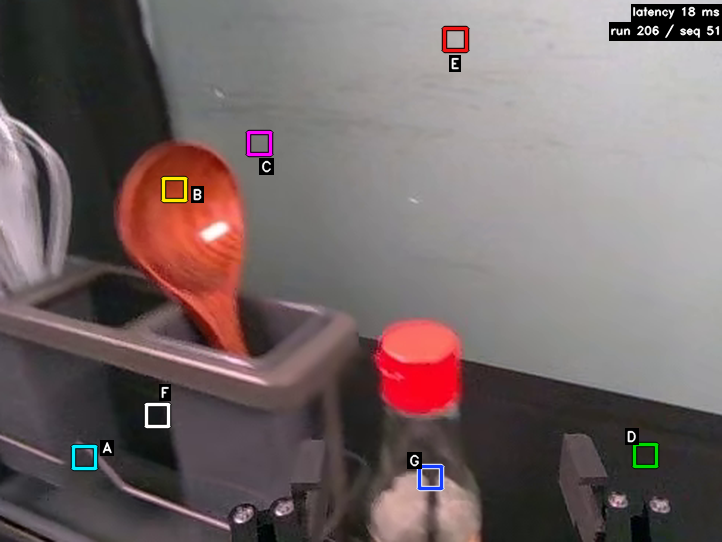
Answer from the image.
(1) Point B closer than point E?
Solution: yes
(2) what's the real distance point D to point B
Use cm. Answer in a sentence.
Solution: It comes to 34.6cm.
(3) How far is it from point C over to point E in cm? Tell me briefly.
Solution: ~35.3cm
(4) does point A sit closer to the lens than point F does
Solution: yes
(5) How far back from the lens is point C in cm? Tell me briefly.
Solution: 90.5cm or so.
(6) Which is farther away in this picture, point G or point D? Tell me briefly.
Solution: Probably point D.
